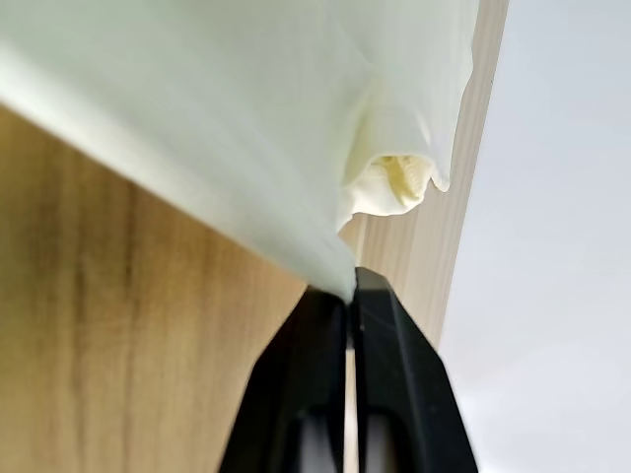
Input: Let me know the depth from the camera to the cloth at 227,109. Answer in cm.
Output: 10.2 cm.
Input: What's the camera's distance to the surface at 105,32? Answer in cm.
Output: 7.5 cm.
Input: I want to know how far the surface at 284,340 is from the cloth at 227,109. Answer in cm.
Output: 8.0 cm.
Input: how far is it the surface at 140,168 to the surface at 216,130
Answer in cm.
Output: 2.7 cm.
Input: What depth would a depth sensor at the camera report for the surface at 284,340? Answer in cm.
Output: 6.7 cm.
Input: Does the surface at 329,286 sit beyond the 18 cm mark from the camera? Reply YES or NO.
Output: NO.
